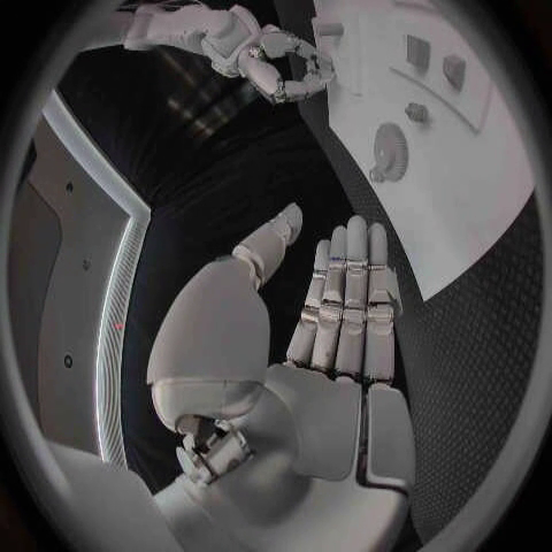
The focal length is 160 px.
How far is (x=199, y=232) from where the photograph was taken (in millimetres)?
1314

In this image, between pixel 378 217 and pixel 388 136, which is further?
pixel 378 217

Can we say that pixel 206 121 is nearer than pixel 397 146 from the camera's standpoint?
No

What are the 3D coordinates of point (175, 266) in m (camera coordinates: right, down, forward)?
(-0.984, -0.079, 1.313)

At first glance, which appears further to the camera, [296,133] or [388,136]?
[296,133]

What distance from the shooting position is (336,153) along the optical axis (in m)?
0.30

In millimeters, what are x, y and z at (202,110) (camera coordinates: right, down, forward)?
(-622, -1096, 933)

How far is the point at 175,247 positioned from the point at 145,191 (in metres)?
0.59

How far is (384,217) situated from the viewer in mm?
215

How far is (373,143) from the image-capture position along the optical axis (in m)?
0.17

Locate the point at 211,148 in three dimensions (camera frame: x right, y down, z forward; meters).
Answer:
(-0.639, -0.971, 1.226)

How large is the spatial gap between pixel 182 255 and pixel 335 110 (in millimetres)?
1486

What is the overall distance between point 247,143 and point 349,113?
1.48m

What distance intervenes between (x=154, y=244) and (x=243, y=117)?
4.465ft

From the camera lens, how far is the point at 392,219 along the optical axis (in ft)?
0.62

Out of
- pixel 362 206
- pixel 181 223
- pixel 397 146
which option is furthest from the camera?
pixel 181 223

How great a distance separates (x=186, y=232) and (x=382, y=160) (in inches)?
61.72

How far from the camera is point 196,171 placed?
132.1 cm

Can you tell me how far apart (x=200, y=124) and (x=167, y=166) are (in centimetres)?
44.6

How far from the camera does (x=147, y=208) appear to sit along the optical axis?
1251 millimetres

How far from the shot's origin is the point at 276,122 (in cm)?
127.6

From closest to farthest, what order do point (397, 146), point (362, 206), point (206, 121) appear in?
point (397, 146) < point (362, 206) < point (206, 121)

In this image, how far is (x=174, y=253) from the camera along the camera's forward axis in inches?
52.34
